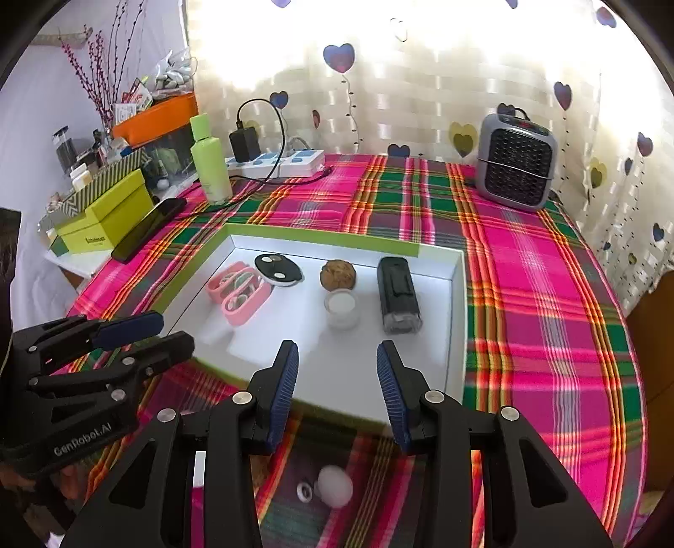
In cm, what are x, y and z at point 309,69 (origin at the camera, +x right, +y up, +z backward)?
(-5.2, 43.1, -39.0)

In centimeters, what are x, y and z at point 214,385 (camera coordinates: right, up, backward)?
(-9.1, -7.8, -17.1)

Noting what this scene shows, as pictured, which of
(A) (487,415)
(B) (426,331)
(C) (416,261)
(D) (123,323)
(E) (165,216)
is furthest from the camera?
(E) (165,216)

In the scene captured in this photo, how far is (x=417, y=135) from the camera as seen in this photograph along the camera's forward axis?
439 millimetres

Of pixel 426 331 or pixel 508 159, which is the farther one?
pixel 508 159

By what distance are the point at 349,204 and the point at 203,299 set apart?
213 mm

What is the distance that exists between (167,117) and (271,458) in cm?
63.5

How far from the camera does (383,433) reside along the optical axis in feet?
0.441

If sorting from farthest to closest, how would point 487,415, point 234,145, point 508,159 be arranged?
point 234,145 > point 508,159 > point 487,415

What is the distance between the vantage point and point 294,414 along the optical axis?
6.03 inches

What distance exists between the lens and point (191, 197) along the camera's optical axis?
432 millimetres

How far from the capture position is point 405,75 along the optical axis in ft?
1.164

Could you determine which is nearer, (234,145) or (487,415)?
(487,415)

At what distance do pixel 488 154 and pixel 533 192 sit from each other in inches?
3.28

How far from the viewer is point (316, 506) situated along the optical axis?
11.0cm

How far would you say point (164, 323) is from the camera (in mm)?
198

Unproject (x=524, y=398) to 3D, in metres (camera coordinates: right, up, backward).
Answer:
(0.135, -0.082, -0.135)

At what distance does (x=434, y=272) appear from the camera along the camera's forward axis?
0.218m

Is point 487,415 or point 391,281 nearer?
point 487,415

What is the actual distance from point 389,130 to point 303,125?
19.4 centimetres

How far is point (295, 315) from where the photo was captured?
0.211 metres

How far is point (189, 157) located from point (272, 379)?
2.125 feet

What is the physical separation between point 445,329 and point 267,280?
0.151 meters
